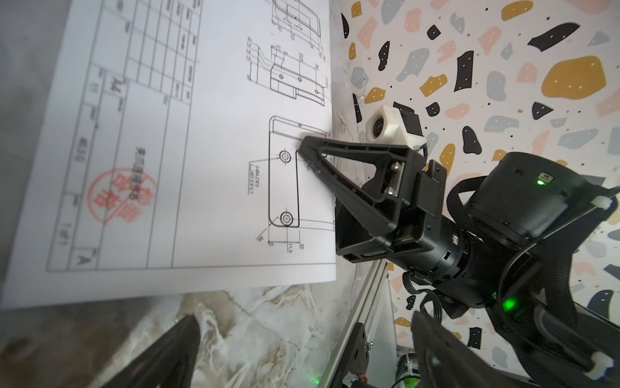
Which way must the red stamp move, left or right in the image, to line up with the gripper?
Right.
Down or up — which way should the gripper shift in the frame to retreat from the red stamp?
Down.
